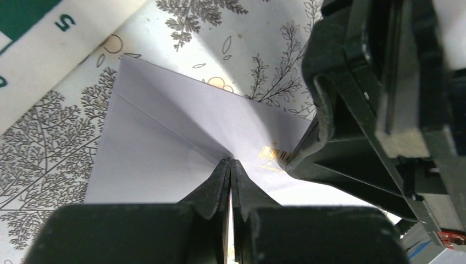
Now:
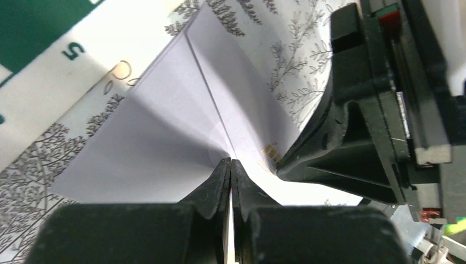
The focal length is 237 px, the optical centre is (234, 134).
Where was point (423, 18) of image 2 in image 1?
out of view
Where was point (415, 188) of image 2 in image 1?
[421, 198]
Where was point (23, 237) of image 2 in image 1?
[28, 191]
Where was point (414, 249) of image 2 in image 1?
out of view
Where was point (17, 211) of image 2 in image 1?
[22, 166]
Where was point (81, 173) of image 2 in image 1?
[76, 140]
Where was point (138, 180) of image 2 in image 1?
[132, 154]
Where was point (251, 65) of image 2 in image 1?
[256, 46]
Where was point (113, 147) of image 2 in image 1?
[106, 119]
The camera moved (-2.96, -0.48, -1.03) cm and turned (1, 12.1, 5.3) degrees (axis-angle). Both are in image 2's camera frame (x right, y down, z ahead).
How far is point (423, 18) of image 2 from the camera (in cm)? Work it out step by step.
Match in image 1: out of view, so can't triangulate
Depth by eye ~ 6.9 cm
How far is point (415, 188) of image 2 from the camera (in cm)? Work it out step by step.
Match in image 1: (421, 198)
Lens distortion: small
Without the rotation = (421, 198) rotated by (-1, -12.1, -5.3) degrees = (355, 181)
Disparity in x = 355 - 415 = -60 px
Pixels from centre = 355 - 234 = 121 px
Depth = (focal length * move right - pixels from centre * move ahead) / disparity = (237 * (-2.96) - 121 * (-1.03)) / (-60) = (-701.52 - (-124.63)) / (-60) = -576.89 / (-60) = 9.6 cm
